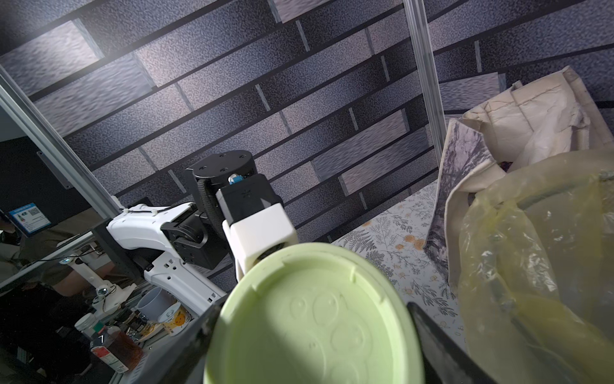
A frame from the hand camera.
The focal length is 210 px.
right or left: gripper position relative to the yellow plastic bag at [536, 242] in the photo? left
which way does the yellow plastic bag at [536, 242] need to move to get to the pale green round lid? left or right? left
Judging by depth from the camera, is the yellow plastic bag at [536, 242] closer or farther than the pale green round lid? farther
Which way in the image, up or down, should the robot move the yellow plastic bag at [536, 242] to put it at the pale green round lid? down
